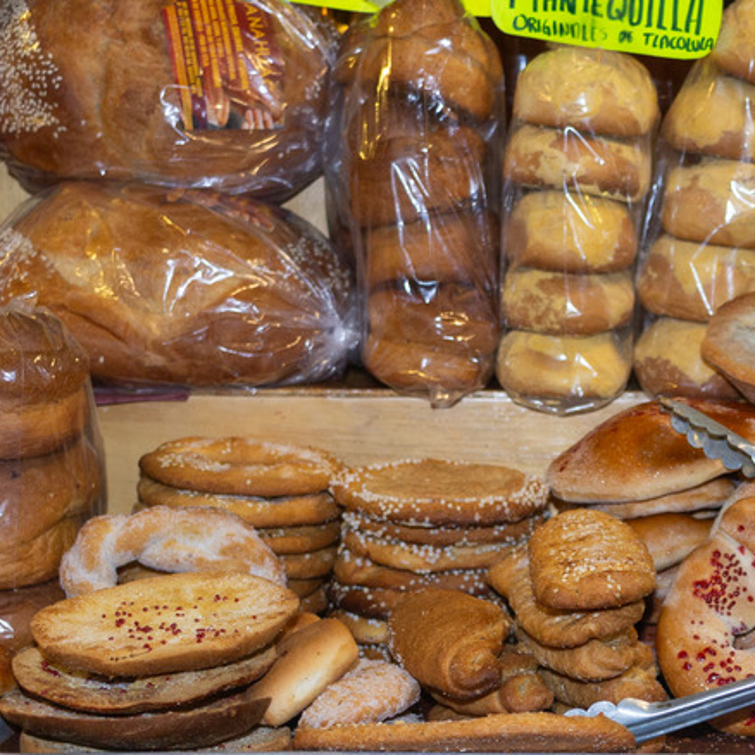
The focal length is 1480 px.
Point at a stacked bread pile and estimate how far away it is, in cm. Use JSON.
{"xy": [573, 226], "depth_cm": 104.1}
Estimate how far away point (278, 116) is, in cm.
112.4
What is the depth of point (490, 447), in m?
1.092
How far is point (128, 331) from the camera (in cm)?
107.7
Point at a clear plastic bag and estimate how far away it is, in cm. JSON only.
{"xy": [176, 283], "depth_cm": 108.3}
